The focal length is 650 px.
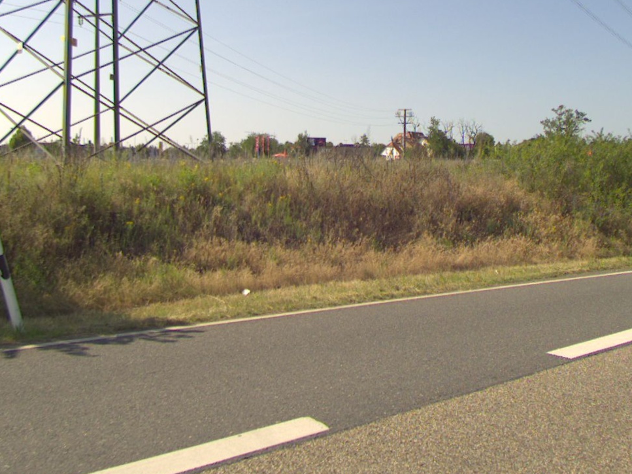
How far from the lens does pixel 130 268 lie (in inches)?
397

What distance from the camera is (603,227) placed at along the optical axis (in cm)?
1775

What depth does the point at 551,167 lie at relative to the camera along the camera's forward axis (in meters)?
18.9

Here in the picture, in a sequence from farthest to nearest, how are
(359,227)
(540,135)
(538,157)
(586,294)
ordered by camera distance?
(540,135)
(538,157)
(359,227)
(586,294)

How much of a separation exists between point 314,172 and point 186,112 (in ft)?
42.7

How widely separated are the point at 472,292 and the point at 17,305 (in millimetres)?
6297

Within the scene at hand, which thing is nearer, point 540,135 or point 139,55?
point 540,135

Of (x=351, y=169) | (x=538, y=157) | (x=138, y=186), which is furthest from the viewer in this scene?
(x=538, y=157)

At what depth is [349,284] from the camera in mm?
11031

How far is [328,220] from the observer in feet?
45.0

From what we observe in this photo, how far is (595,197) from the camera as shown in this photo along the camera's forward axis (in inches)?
778

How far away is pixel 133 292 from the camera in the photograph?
922 cm

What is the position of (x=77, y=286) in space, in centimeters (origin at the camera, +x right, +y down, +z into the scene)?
(-338, 66, 917)

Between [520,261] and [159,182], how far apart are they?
315 inches

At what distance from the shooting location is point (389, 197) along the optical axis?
49.6ft

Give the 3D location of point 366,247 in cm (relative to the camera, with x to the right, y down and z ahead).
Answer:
(105, 20, 1349)

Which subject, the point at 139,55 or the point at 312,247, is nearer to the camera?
the point at 312,247

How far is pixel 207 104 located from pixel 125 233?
1514cm

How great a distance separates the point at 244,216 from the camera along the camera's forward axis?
1271cm

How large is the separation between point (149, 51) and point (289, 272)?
49.1 ft

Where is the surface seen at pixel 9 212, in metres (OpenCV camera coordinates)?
(-4.72, -0.37, 9.88)

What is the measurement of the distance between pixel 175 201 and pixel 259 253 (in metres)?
1.95
